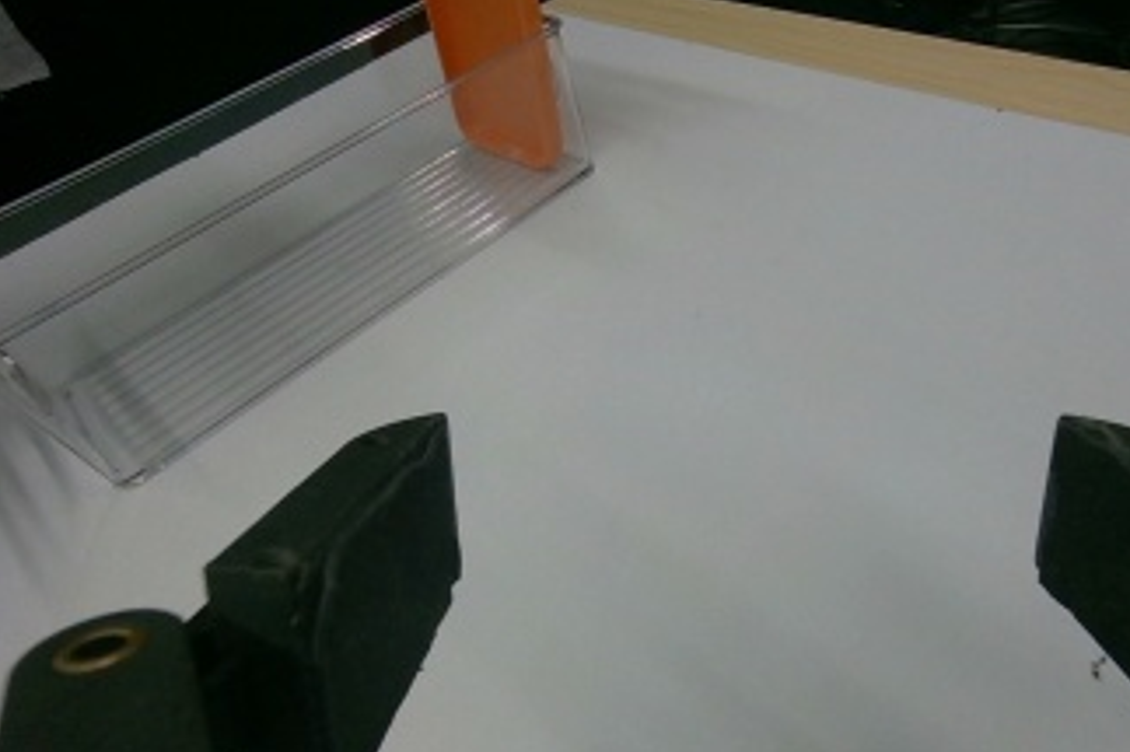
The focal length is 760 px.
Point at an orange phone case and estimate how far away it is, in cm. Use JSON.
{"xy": [519, 92], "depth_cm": 34.5}
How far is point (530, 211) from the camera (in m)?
0.367
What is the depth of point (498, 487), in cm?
25.7
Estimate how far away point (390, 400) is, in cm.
29.5
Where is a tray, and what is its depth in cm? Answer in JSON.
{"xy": [145, 358], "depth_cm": 33.7}
